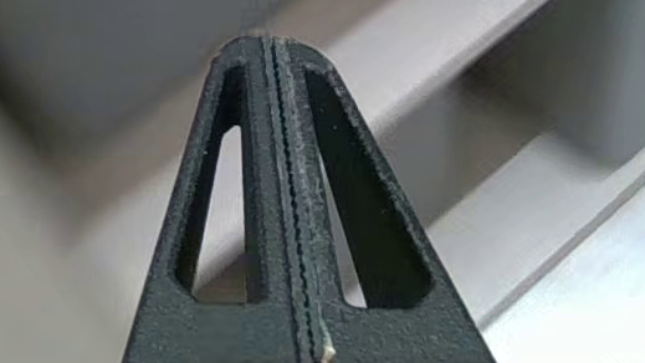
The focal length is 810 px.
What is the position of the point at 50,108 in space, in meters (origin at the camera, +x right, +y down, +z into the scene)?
(-0.159, -0.042, 0.454)

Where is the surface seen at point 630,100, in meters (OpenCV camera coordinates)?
(0.285, -0.079, 0.811)

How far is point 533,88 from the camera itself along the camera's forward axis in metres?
0.880

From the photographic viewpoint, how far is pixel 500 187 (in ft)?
3.016

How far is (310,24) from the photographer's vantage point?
554 millimetres

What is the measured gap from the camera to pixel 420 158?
777 millimetres

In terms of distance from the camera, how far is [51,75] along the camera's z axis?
0.436 meters

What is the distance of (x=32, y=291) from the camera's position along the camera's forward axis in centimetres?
35.7

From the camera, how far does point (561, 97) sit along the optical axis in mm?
854

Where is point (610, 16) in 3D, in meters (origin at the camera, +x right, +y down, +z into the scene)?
(0.238, -0.140, 0.712)

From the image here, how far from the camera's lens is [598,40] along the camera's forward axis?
29.34 inches

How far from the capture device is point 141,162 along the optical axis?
507mm
